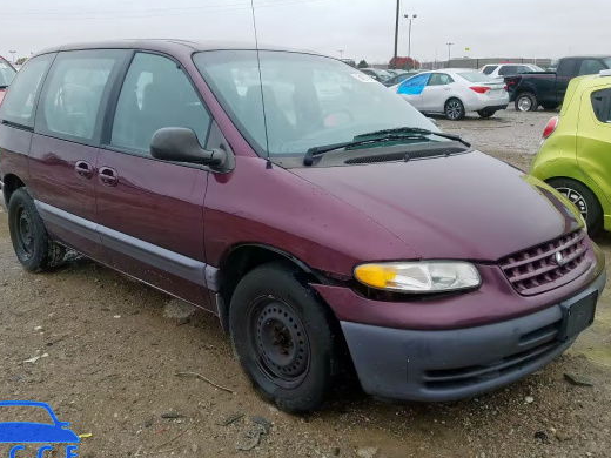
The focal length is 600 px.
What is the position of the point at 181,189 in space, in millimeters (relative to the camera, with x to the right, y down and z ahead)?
(-633, -201, 3048)

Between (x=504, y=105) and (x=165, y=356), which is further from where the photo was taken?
(x=504, y=105)

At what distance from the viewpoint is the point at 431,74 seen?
54.7 feet

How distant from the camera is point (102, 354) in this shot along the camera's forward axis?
3.43 meters

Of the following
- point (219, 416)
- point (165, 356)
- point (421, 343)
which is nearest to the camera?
point (421, 343)

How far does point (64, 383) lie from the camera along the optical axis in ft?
10.2

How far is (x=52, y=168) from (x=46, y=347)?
1.23 metres

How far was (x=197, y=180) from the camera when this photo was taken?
2980 millimetres

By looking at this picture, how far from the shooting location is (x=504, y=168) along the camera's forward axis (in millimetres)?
3172

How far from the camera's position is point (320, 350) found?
2489mm

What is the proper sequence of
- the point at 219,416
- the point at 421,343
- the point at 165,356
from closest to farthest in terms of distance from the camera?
the point at 421,343 < the point at 219,416 < the point at 165,356

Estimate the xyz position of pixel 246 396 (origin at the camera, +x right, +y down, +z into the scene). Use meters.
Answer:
(-0.29, 0.83, 2.96)

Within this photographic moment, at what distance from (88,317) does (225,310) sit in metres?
1.36

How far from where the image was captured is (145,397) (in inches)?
117

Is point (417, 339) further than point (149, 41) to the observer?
No

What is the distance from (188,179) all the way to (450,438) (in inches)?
68.9

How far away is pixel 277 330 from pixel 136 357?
1.07 meters

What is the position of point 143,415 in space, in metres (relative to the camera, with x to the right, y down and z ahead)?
(-0.76, 0.88, 2.83)

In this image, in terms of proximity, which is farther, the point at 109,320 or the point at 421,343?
the point at 109,320

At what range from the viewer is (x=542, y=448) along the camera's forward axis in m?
2.53

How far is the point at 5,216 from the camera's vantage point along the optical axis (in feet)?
22.4

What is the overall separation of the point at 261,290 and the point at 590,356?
192cm

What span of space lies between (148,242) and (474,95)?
1405cm
